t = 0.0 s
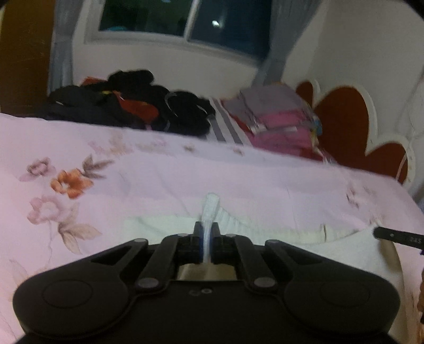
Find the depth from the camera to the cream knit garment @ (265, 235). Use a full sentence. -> Seen from the camera, the cream knit garment @ (265, 235) lies at a depth of 239 mm.
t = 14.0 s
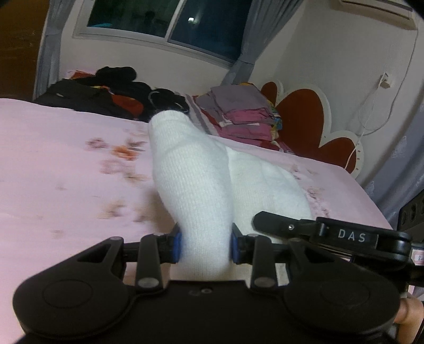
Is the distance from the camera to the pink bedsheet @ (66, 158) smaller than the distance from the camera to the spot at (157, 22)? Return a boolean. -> True
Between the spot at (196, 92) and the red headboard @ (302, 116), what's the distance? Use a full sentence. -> As the crow flies, the spot at (196, 92) to the red headboard @ (302, 116) is 1057 mm.
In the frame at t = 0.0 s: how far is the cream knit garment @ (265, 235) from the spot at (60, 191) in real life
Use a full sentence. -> A string stretched from the spot at (60, 191) to the cream knit garment @ (265, 235) would measure 263 mm.
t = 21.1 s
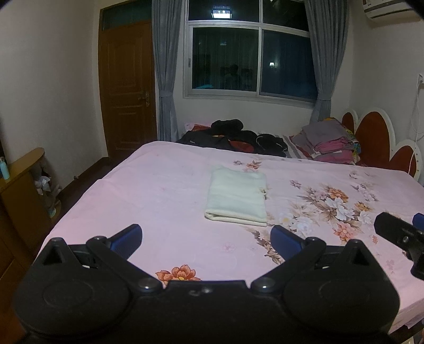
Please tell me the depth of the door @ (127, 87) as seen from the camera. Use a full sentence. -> The door @ (127, 87) sits 2112 mm from the camera.
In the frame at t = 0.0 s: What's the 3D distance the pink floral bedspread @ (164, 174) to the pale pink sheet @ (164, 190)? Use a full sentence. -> From the pink floral bedspread @ (164, 174) to the pale pink sheet @ (164, 190) it is 33 mm.
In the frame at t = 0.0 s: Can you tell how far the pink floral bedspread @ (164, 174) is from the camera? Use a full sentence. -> From where the picture was taken, the pink floral bedspread @ (164, 174) is about 277 mm away.
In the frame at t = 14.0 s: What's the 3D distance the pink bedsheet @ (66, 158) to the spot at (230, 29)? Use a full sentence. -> distance from the pink bedsheet @ (66, 158) to the spot at (230, 29) is roughly 1961 mm
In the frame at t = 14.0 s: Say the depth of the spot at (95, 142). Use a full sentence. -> By my estimate, the spot at (95, 142) is 372 mm from the camera.
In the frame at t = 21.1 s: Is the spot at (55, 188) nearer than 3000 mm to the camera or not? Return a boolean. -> True
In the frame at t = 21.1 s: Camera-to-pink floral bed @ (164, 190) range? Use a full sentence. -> By my estimate, the pink floral bed @ (164, 190) is 690 mm from the camera.
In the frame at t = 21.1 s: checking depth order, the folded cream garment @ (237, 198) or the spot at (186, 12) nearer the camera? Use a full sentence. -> Depth-wise, of the folded cream garment @ (237, 198) and the spot at (186, 12), the nearer is the folded cream garment @ (237, 198).
